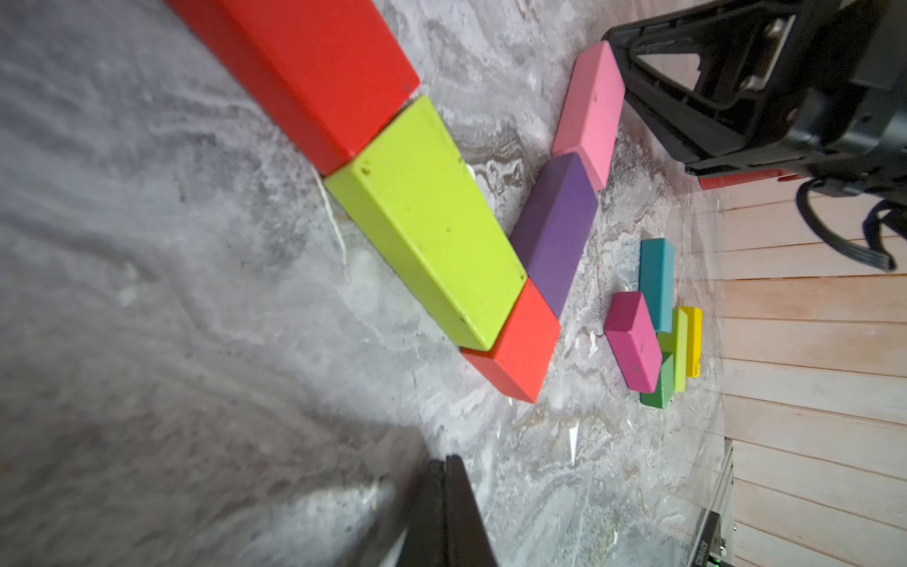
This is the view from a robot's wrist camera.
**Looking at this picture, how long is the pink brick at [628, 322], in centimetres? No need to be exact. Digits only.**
6

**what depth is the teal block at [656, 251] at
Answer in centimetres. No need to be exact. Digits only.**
22

